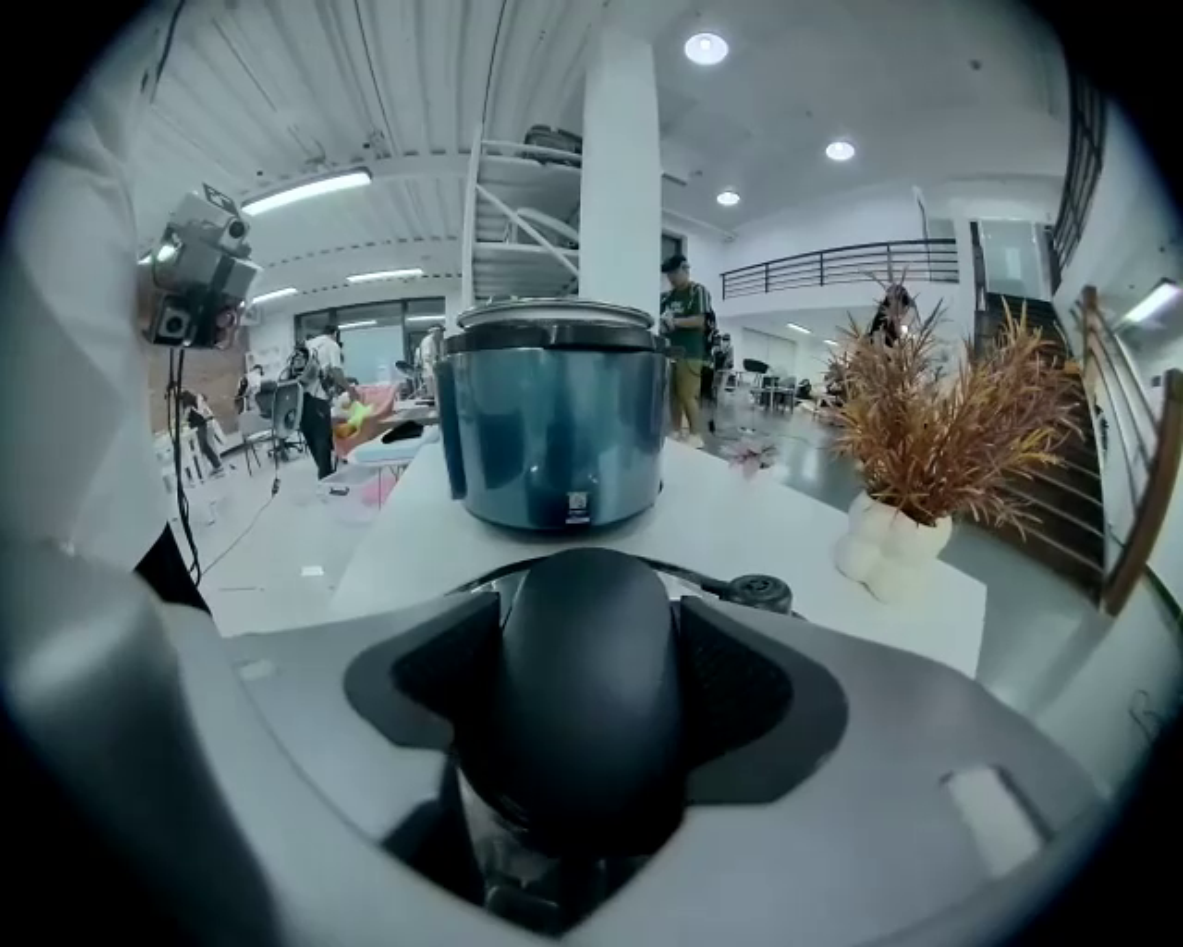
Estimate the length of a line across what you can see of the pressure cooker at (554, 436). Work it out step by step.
Real span ≈ 18.9 cm
Edges: (549, 301), (558, 528)
Span in the image = sqrt((558 - 549)^2 + (528 - 301)^2) = 227 px
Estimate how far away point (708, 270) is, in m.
5.989
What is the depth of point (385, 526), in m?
0.287
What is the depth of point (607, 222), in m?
0.811
